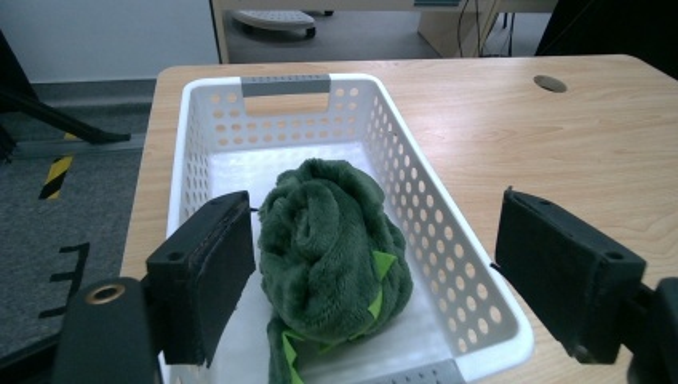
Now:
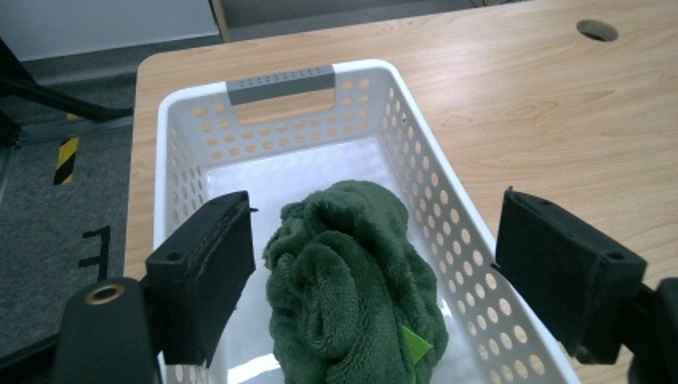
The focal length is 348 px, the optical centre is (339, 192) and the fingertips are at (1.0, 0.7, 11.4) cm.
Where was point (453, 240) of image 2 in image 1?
[428, 224]
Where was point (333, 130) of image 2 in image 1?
[325, 131]
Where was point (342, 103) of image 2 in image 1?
[334, 107]
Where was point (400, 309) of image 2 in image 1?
[373, 240]
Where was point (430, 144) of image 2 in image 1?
[410, 143]
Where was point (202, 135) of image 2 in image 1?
[214, 120]
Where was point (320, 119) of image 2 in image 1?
[315, 120]
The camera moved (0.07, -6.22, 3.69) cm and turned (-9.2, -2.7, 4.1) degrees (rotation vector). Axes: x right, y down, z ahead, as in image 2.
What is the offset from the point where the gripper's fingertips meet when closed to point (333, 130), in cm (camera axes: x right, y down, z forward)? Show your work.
In image 1: (325, 131)
Lens distortion: small
Without the rotation = (325, 131) rotated by (9.2, 2.7, -4.1) degrees = (335, 72)
Disparity in y = 72 - 130 = -58 px
Pixels from centre = 72 - 192 = -120 px
Depth = (focal length * move down - pixels from centre * move ahead) / disparity = (348 * (-6.22) - (-120) * 3.69) / (-58) = (-2164.56 - (-442.8)) / (-58) = -1721.76 / (-58) = 29.7 cm
Right of the camera = (x - centre x) * depth / focal length = (333 - 339) * 29.7 / 348 = -0.5 cm
Down from the camera = (y - centre y) * depth / focal length = (130 - 192) * 29.7 / 348 = -5.3 cm
Offset = (right, down, depth) - fingertips = (-0.5, -5.3, 29.7) - (1.0, 0.7, 11.4) = (-1.5, -6.0, 18.3) cm
Between the fingers? no
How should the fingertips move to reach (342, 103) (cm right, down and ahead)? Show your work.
In image 1: (334, 107)
Lens distortion: small
Without the rotation = (334, 107) rotated by (9.2, 2.7, -4.1) degrees = (342, 45)
Disparity in y = 45 - 103 = -58 px
Pixels from centre = 45 - 192 = -147 px
Depth = (focal length * move down - pixels from centre * move ahead) / disparity = (348 * (-6.22) - (-147) * 3.69) / (-58) = (-2164.56 - (-542.43)) / (-58) = -1622.13 / (-58) = 28.0 cm
Right of the camera = (x - centre x) * depth / focal length = (342 - 339) * 28.0 / 348 = 0.2 cm
Down from the camera = (y - centre y) * depth / focal length = (103 - 192) * 28.0 / 348 = -7.2 cm
Offset = (right, down, depth) - fingertips = (0.2, -7.2, 28.0) - (1.0, 0.7, 11.4) = (-0.8, -7.9, 16.6) cm
Between the fingers? no
